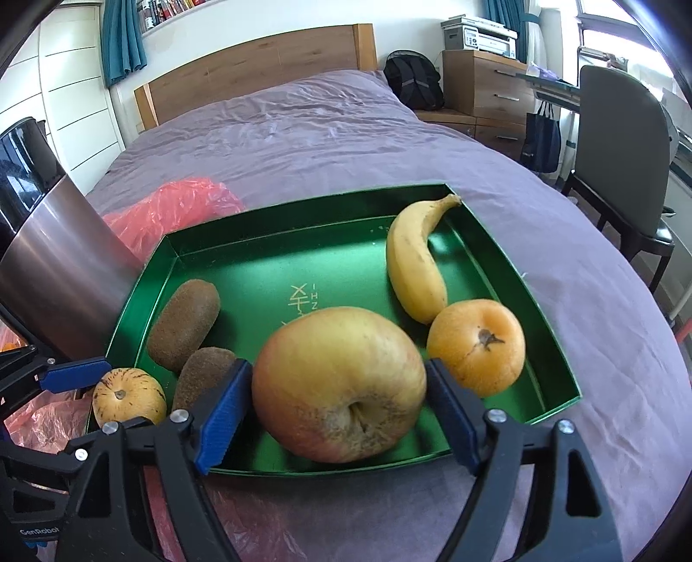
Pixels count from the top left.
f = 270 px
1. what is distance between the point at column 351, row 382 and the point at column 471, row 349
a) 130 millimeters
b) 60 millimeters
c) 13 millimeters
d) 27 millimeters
b
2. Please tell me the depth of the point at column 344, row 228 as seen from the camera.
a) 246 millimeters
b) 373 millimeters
a
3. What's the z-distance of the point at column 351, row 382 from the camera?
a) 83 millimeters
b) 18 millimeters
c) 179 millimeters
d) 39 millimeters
a
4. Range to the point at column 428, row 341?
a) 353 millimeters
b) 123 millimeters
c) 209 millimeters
b
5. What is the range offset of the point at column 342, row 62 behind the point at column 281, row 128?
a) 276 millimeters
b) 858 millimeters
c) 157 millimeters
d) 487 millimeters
d
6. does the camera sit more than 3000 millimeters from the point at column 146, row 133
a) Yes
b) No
b
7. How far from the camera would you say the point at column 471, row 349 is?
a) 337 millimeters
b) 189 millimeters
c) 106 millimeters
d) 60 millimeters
c
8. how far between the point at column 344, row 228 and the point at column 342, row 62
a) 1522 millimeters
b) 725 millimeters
a
